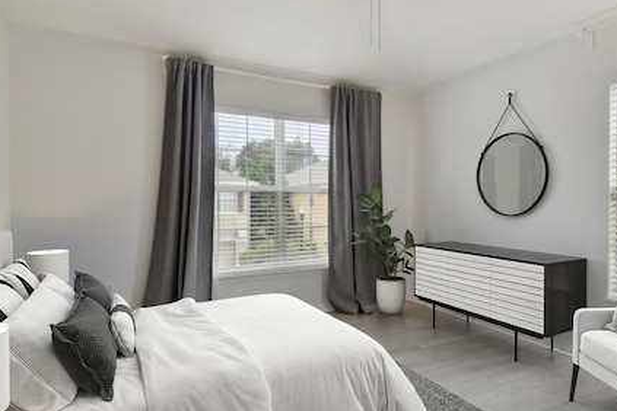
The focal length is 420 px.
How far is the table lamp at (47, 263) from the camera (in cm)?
286.5
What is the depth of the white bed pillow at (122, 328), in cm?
204.7
